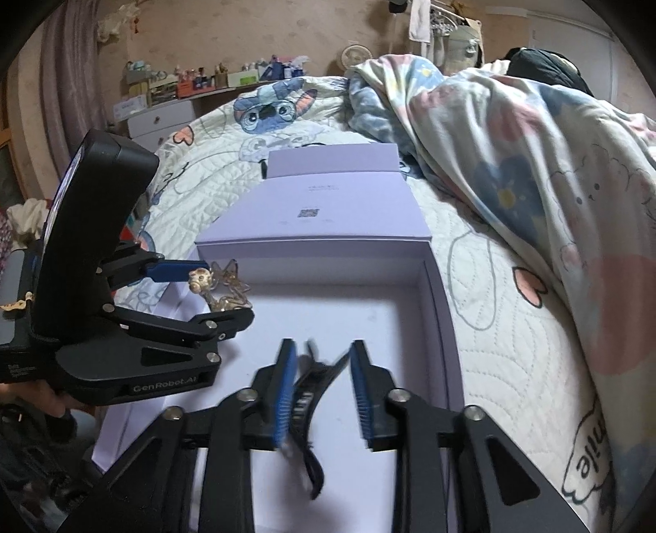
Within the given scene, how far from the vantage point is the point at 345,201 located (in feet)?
0.857

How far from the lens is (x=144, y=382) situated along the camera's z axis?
0.267 ft

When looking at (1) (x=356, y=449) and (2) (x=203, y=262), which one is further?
(2) (x=203, y=262)

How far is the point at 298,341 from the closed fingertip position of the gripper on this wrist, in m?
0.079

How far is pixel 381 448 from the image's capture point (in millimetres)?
61

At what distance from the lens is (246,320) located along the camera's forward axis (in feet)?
0.566

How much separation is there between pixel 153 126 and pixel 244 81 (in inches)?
23.41

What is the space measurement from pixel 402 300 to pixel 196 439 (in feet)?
0.649

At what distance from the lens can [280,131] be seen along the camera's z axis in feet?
1.784

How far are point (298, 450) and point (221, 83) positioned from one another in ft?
5.881

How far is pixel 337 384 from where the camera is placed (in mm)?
174

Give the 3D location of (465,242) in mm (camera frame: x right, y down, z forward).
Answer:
(171, -45, 268)

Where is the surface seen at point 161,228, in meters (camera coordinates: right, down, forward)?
(-0.238, -0.075, 0.313)

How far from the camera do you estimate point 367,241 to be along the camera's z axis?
0.666 ft

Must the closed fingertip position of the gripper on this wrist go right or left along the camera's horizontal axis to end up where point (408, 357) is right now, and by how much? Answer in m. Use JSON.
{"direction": "right", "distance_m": 0.064}

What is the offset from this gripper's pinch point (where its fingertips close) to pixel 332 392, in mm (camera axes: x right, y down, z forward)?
(5, 45, 41)

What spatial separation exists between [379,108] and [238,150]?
344 millimetres

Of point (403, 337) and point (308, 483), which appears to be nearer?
point (308, 483)

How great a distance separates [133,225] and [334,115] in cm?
139.6

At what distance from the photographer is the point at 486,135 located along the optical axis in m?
0.275

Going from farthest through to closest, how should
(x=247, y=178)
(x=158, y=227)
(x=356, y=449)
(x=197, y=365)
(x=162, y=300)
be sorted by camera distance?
(x=247, y=178) > (x=158, y=227) > (x=162, y=300) > (x=356, y=449) > (x=197, y=365)

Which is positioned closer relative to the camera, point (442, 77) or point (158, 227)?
point (158, 227)

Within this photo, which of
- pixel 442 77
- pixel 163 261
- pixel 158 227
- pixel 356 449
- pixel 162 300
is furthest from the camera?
pixel 442 77

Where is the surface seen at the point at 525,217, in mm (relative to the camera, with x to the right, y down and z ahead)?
(251, -78, 233)

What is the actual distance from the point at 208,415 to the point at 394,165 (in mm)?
406

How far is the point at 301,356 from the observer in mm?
193

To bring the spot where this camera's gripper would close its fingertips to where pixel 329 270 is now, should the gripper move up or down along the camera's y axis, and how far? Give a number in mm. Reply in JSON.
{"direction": "up", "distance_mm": 45}
